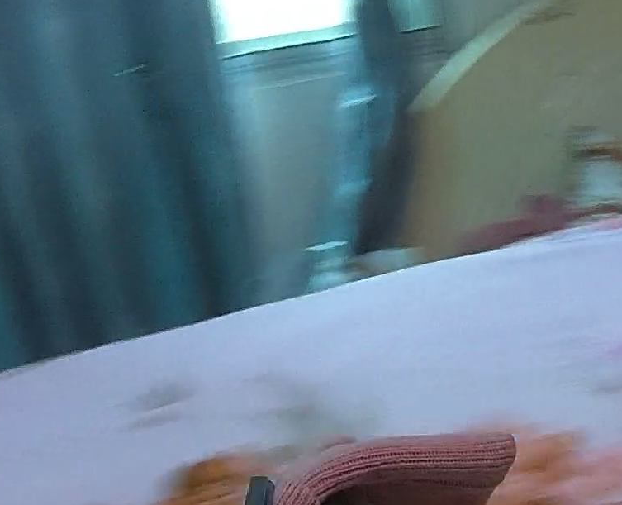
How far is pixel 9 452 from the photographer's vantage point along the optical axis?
1.361 ft

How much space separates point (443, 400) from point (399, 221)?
965 millimetres

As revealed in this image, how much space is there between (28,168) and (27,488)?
3.382 ft

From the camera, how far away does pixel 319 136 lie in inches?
54.86

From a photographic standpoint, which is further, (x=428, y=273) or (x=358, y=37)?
(x=358, y=37)

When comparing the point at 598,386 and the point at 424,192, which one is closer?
the point at 598,386

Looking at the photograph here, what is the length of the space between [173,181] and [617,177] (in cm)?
98.3

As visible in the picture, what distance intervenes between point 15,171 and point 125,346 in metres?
0.896

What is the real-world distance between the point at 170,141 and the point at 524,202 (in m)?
0.825

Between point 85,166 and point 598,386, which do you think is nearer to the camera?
point 598,386

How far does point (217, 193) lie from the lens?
127.2 cm

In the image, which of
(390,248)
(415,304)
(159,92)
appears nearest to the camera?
(415,304)

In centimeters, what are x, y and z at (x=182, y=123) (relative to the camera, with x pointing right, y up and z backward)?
(-25.9, 26.8, -123.3)

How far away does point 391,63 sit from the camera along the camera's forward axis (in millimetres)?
1250

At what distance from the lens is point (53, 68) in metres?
1.187

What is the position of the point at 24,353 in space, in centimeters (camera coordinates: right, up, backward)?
(-67.9, -22.3, -134.3)

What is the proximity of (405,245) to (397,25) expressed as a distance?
48.4 centimetres

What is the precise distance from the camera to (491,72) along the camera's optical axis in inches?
52.53

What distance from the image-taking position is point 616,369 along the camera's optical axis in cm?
39.4

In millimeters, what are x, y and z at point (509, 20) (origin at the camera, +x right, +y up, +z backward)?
(453, 546, -1309)

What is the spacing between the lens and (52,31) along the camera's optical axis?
116.2 centimetres

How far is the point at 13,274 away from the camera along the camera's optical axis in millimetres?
1298

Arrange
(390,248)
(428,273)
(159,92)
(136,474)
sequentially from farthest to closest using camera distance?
(390,248) > (159,92) > (428,273) > (136,474)
